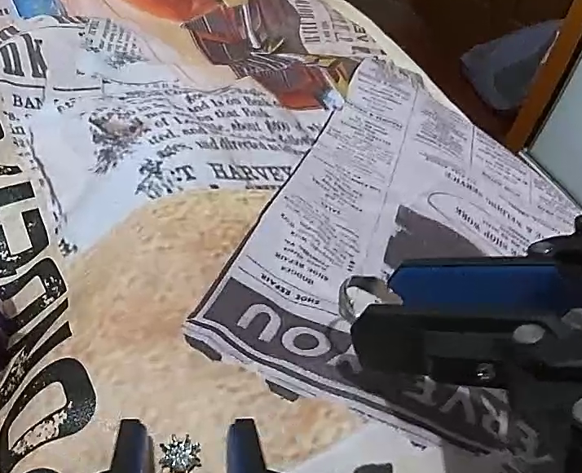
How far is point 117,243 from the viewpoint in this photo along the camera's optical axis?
168mm

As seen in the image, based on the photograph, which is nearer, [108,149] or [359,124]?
[108,149]

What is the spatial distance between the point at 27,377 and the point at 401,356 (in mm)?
109

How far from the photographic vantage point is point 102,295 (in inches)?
5.83

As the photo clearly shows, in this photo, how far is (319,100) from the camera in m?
0.310

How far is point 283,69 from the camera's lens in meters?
0.324

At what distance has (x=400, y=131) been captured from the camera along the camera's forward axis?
1.008 feet

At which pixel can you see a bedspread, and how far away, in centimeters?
[206, 267], 16.8 centimeters

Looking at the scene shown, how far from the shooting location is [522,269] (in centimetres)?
12.8

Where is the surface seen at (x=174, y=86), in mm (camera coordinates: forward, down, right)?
(317, -101, -74)

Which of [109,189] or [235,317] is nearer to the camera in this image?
[235,317]

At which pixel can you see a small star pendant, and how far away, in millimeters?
(181, 455), 115 millimeters

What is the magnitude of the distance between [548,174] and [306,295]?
122.1 centimetres

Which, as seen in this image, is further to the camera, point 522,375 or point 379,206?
point 379,206

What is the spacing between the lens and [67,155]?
0.734 ft

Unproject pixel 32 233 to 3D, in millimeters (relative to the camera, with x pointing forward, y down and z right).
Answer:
(193, -4, -109)

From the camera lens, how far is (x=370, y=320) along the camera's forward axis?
0.126 meters

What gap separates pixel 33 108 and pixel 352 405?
9.25 inches

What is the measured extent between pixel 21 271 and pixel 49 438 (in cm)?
9.2
